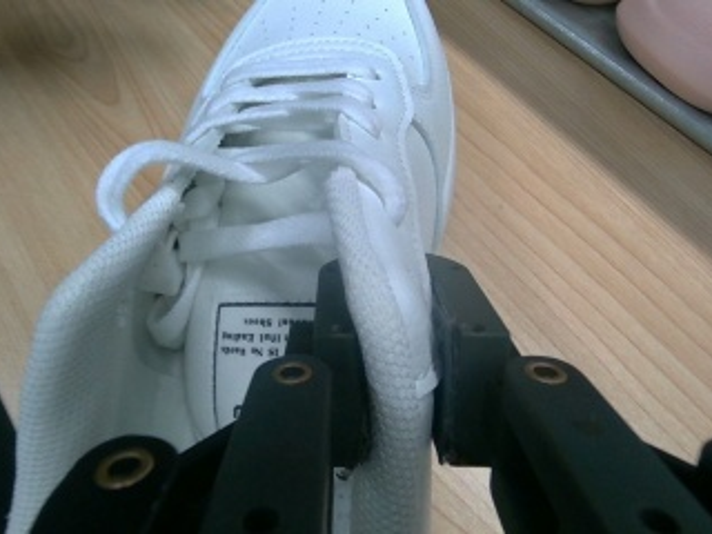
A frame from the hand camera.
The spot at pixel [546, 181] lies at roughly 21.7 centimeters from the camera.
The vector from the spot at pixel [568, 354] to the spot at pixel [633, 250] has a length of 5.6 centimeters.
Between the spot at pixel [277, 72] and the spot at pixel [697, 297], the lens is nearest to the spot at pixel [277, 72].
Between the spot at pixel [568, 354] and the spot at pixel [392, 479], the greater distance from the camera belongs to the spot at pixel [568, 354].
The spot at pixel [633, 250] has a depth from the camera of 20.4 centimeters.
From where the picture was taken, the spot at pixel [121, 448] is about 5.9 centimeters away.
